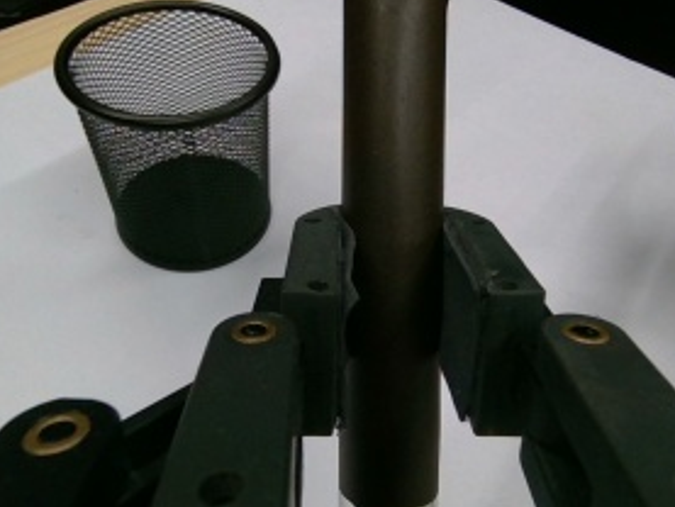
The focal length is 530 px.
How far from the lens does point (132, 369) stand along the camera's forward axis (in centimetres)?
24.0

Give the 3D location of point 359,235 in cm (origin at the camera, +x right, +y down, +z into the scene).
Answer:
(0.4, -0.3, 8.5)

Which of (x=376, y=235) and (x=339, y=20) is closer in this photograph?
(x=376, y=235)

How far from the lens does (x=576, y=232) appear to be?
0.32 meters

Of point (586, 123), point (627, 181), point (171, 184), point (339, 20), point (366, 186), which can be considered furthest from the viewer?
point (339, 20)

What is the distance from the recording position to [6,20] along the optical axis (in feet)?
2.79

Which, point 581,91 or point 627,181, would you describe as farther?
point 581,91

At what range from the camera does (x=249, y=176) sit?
0.25m

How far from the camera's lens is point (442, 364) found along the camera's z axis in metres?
0.09

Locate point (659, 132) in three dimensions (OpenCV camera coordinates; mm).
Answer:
(241, -90, 385)

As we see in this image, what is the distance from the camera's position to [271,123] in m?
0.35

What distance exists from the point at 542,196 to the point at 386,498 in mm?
286

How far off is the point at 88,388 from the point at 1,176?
0.15 metres

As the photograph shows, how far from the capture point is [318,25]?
0.43 metres

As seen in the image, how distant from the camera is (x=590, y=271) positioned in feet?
0.98

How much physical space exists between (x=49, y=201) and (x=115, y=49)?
0.10m

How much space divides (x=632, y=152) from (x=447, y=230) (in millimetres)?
350

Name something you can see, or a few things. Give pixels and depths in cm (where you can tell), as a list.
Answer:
- mesh cup (169, 132)
- round handle (393, 205): 8.2 cm
